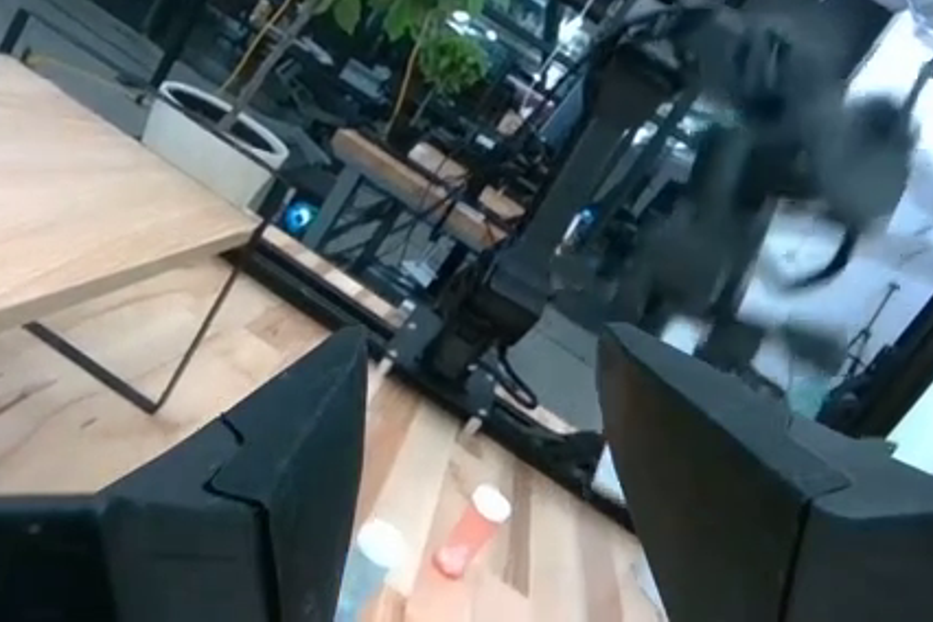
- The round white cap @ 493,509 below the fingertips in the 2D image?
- Yes.
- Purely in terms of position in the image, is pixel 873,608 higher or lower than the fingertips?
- Lower.
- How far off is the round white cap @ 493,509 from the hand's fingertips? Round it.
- Approximately 41cm.
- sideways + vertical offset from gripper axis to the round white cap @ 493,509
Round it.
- Right: 4cm; down: 28cm.
